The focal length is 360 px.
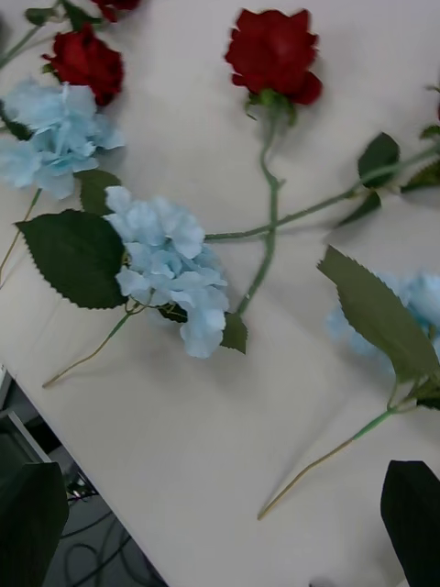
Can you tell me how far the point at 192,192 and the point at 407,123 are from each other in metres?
0.21

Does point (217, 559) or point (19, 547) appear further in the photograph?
point (217, 559)

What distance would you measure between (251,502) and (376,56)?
17.03 inches

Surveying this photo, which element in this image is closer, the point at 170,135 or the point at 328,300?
the point at 328,300

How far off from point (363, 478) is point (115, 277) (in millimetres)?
276

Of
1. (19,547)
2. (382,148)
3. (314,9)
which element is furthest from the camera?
(314,9)

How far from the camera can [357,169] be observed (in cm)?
32.4

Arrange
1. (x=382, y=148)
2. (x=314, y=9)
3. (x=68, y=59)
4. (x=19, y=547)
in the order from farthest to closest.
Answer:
(x=68, y=59) → (x=314, y=9) → (x=382, y=148) → (x=19, y=547)

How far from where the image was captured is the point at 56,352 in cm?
46.1

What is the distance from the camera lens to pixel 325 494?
0.32 m

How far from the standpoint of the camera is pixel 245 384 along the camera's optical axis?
1.169ft

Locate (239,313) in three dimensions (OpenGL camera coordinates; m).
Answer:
(0.024, -0.018, -0.361)

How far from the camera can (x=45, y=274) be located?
286 millimetres

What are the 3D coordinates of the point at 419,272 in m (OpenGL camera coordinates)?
(0.170, 0.018, -0.298)

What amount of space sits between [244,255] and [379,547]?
0.927ft

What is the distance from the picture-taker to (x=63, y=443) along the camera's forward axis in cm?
44.8

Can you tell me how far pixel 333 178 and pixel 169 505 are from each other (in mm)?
374

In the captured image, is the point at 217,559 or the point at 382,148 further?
the point at 217,559

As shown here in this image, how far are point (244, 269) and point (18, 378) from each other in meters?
0.35

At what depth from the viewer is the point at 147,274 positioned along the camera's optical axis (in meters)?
0.29

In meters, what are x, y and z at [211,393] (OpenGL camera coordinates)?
(-0.004, -0.102, -0.370)

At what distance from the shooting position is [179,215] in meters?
0.30

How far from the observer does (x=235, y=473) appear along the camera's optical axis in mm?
356
